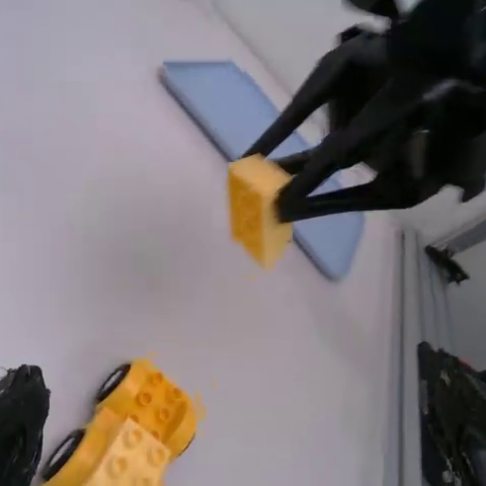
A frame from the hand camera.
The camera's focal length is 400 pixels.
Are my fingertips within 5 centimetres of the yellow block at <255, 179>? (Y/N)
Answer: N.
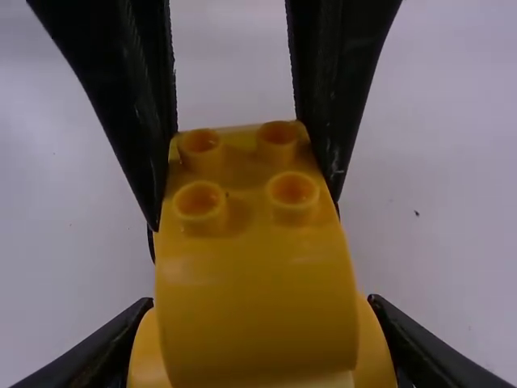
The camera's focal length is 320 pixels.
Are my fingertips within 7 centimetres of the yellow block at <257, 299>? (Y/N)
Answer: Y.
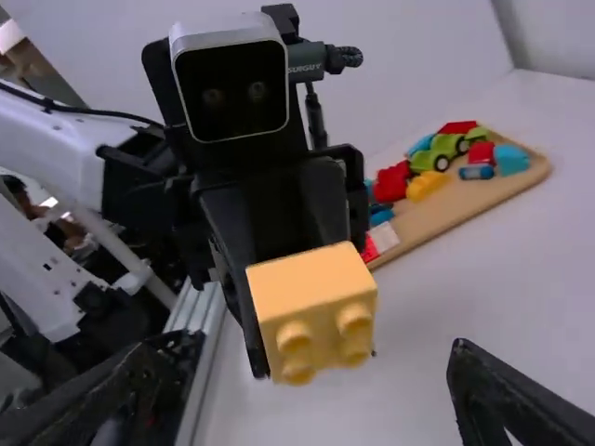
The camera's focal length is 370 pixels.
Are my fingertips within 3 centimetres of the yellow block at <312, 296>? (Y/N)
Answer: Y.
